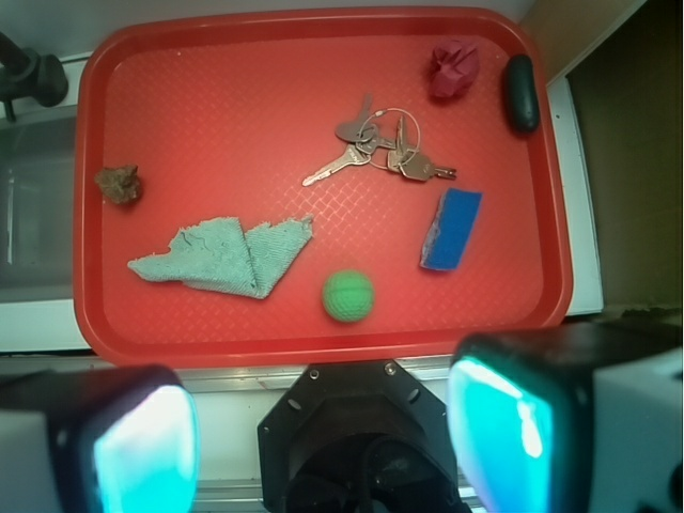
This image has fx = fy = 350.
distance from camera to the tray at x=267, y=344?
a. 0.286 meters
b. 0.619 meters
a
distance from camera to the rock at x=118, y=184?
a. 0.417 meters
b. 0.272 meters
b
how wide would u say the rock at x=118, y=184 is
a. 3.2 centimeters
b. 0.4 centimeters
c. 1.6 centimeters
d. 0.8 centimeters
a
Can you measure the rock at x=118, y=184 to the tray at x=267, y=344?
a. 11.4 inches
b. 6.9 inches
b
